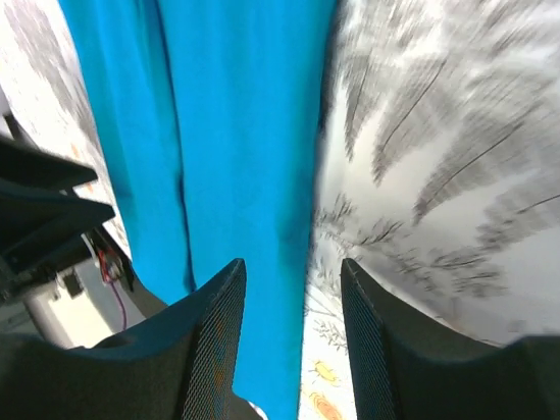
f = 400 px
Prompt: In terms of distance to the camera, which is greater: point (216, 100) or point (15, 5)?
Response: point (15, 5)

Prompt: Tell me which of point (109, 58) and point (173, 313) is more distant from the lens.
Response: point (109, 58)

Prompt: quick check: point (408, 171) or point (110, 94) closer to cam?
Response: point (408, 171)

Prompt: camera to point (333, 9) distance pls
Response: ~11.5 centimetres

